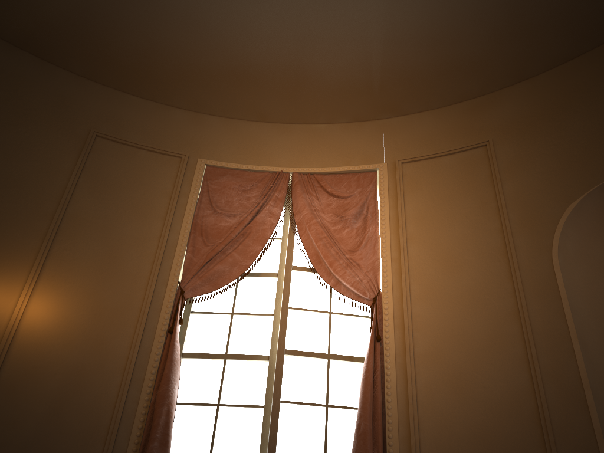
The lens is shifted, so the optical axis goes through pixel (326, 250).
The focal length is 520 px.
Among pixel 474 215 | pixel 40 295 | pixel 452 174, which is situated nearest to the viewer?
pixel 40 295

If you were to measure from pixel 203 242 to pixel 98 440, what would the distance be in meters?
1.37

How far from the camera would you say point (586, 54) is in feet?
12.0

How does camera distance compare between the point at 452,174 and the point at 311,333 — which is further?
the point at 452,174

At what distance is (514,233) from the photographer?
3.23 metres

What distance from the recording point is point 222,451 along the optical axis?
3.01 meters

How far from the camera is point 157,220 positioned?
11.7 feet

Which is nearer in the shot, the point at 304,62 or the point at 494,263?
the point at 494,263

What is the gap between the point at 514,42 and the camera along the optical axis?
3618 mm

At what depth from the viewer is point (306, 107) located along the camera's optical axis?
163 inches

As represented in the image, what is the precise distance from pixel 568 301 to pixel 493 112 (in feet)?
5.34

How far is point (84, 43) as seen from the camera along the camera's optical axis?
3.74m

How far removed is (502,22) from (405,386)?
2.47 metres

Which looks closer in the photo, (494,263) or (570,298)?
(570,298)

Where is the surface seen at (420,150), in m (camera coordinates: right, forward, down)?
(0.71, 3.92, -0.75)

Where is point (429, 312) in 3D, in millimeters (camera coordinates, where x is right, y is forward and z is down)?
(620, 3148, 371)

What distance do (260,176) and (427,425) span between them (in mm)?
2164

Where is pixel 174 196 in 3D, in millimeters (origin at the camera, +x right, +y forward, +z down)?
(-1069, 3697, -381)

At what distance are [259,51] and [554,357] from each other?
9.13ft

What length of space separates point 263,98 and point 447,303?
7.07 ft

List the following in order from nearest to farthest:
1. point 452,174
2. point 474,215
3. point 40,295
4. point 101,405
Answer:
point 101,405 < point 40,295 < point 474,215 < point 452,174

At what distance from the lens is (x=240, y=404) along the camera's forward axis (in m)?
3.17

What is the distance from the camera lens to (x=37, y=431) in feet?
8.79
